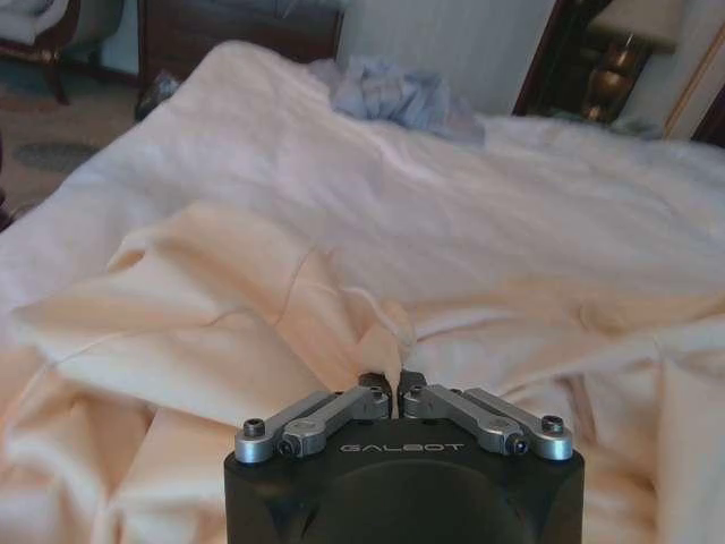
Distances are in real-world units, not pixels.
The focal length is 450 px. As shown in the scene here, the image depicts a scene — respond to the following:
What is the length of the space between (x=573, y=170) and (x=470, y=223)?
606 mm

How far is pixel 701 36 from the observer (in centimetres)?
213.7

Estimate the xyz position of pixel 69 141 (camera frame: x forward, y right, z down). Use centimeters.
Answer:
(206.4, -139.3, -64.4)

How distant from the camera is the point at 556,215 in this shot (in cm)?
72.9

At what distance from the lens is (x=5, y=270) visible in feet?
0.944

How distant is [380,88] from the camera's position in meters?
1.005

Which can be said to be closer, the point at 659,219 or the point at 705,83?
the point at 659,219

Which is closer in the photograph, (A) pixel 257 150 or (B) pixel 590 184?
(A) pixel 257 150

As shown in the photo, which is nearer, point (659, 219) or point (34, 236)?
point (34, 236)

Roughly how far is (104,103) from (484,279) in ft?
9.539

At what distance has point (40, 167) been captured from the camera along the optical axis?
177.9 centimetres

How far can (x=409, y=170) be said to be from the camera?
748 mm

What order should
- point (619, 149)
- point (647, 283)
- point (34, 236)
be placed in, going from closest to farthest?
1. point (34, 236)
2. point (647, 283)
3. point (619, 149)

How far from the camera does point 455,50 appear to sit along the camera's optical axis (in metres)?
3.356

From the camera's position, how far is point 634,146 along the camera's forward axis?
56.28 inches

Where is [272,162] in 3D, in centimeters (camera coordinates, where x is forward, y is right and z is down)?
(59.4, -12.7, -15.4)

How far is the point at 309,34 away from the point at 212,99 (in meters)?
2.233

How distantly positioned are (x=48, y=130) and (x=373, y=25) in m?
2.188

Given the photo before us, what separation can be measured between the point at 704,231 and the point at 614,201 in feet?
0.575

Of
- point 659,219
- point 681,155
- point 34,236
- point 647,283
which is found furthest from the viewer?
point 681,155

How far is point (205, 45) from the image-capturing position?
2.626 meters

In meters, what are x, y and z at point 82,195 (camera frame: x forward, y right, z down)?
(0.403, -0.260, -0.076)

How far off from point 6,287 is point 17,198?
5.360ft
